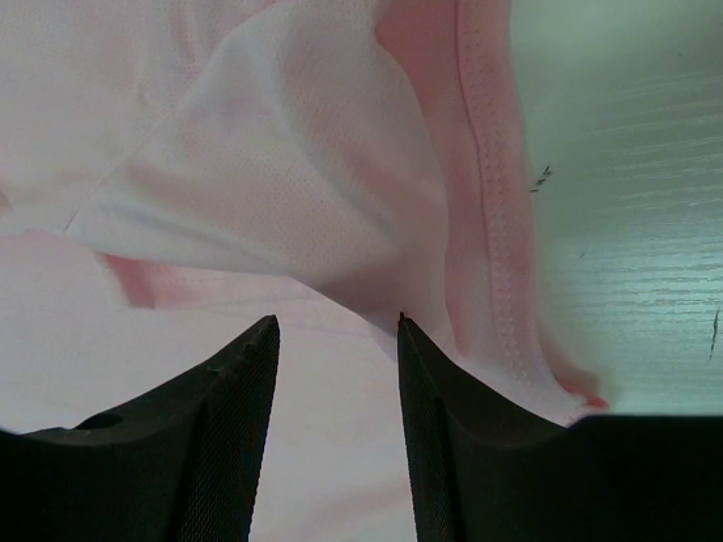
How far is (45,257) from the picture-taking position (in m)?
0.23

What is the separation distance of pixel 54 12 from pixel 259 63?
117mm

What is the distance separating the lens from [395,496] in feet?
0.75

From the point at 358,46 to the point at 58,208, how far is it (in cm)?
16.2

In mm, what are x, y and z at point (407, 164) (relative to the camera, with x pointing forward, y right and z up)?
(134, 12, 28)

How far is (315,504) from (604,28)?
227 millimetres

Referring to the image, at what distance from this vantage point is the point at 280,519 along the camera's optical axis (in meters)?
0.26

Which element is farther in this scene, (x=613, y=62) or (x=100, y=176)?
(x=100, y=176)

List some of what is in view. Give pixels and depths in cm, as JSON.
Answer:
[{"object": "stitched hem", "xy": [489, 187], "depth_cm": 16.2}]

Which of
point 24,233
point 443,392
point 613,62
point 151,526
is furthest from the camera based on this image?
point 24,233

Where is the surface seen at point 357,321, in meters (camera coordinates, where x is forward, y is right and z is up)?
(0.196, -0.002, -0.019)

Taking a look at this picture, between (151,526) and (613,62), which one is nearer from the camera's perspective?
(151,526)

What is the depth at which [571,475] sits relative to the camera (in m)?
0.04

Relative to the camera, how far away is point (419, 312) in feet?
0.53

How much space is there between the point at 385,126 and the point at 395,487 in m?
0.17

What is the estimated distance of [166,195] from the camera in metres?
0.15

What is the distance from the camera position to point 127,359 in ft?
0.80

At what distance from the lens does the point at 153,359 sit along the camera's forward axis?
23.9 cm
